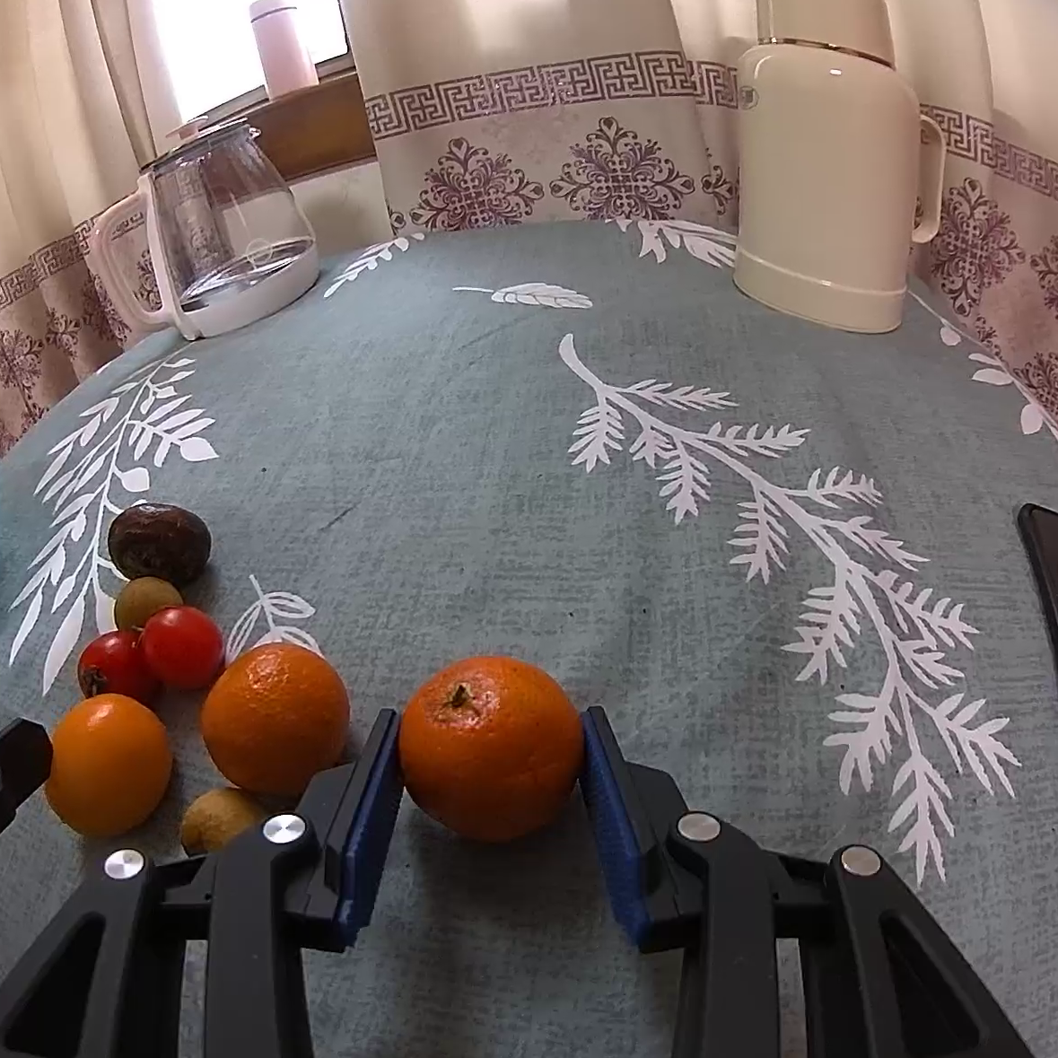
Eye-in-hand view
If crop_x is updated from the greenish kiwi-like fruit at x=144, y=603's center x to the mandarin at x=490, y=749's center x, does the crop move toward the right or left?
Right.
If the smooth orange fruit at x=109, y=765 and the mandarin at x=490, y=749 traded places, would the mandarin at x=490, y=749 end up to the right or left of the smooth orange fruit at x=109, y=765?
Left.
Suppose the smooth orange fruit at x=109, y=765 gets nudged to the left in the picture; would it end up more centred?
No.
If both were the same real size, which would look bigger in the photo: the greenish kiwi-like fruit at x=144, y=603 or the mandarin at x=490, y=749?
The mandarin.
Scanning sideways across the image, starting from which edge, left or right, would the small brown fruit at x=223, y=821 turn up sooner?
Left.
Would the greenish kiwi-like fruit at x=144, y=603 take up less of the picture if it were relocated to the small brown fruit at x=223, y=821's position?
No.
